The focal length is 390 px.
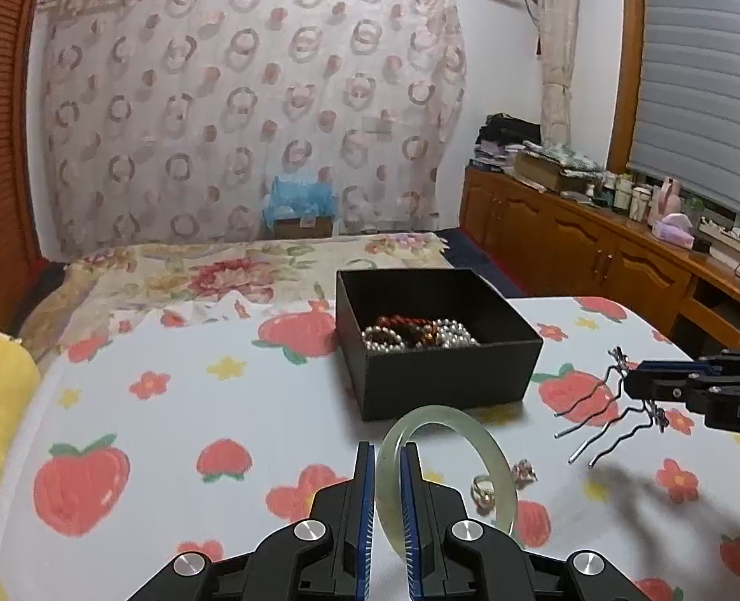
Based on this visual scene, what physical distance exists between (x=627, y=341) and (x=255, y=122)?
1.955 metres

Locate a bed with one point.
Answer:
(236, 262)

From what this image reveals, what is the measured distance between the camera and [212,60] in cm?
158.6

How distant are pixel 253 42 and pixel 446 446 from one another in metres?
2.087

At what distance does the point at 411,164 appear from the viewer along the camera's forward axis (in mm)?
2126

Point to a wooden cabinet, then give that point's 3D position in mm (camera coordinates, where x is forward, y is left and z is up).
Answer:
[611,249], at (1320, -940, 230)

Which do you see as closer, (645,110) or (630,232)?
(630,232)

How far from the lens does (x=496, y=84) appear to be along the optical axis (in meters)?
2.033

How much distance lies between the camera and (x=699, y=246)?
116.3cm

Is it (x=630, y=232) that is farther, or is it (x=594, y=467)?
(x=630, y=232)

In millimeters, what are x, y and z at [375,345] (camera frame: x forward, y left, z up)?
(308, -4, -35)

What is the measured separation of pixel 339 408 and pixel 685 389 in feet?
0.732

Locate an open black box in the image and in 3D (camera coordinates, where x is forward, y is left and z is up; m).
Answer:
(440, 364), at (0.242, -0.044, -0.040)

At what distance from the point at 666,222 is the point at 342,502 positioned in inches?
62.27

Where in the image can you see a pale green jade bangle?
[491,443]

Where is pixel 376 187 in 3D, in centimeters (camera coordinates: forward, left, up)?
(214.7, -3.0, 64.3)

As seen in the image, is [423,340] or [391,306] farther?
[391,306]

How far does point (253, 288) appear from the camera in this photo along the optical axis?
3.535ft

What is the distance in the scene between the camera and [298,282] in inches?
44.43

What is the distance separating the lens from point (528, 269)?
1825 mm

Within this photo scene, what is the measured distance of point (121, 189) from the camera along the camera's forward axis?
170.8cm
